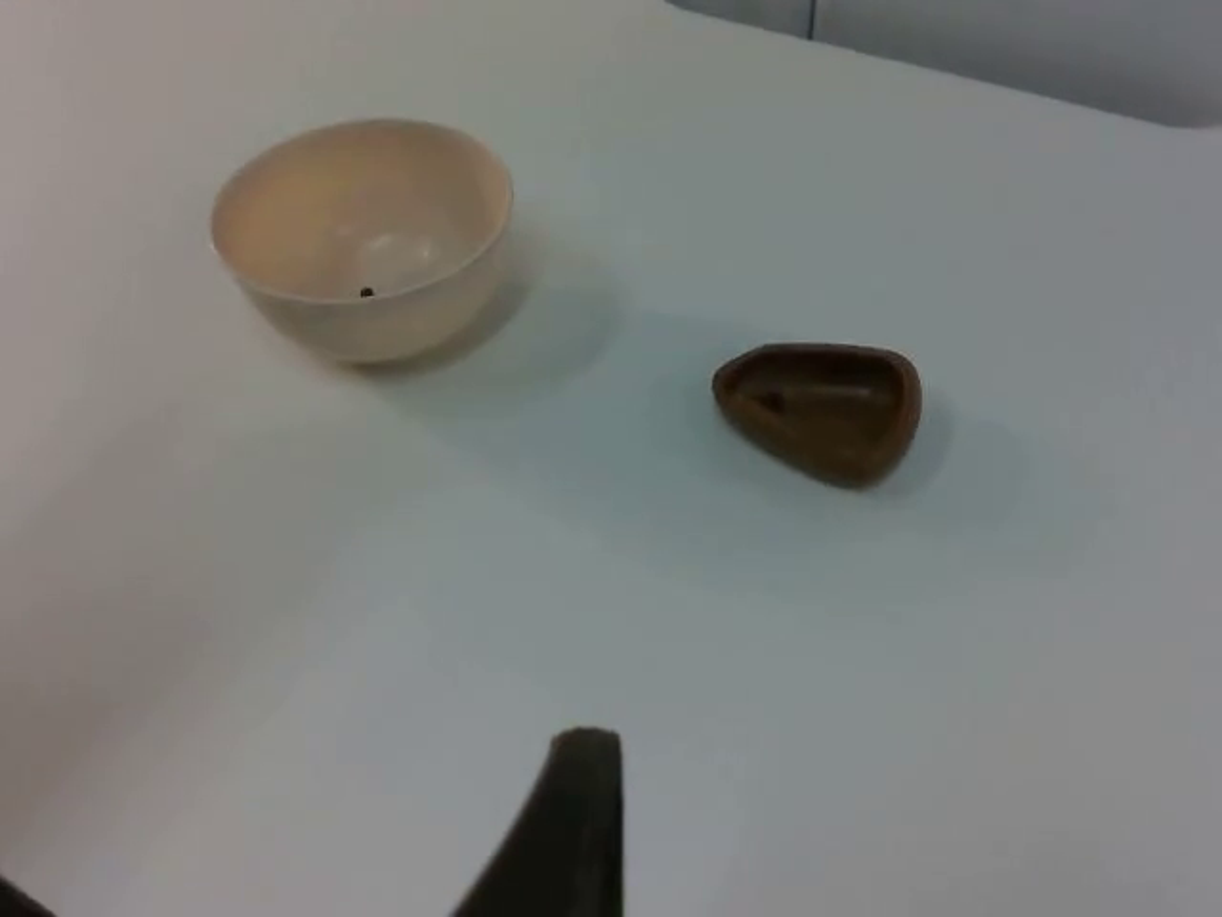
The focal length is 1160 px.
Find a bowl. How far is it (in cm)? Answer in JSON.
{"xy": [358, 230], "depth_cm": 63.3}
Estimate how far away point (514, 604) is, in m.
0.490
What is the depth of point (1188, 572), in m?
0.488
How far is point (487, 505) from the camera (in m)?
0.527
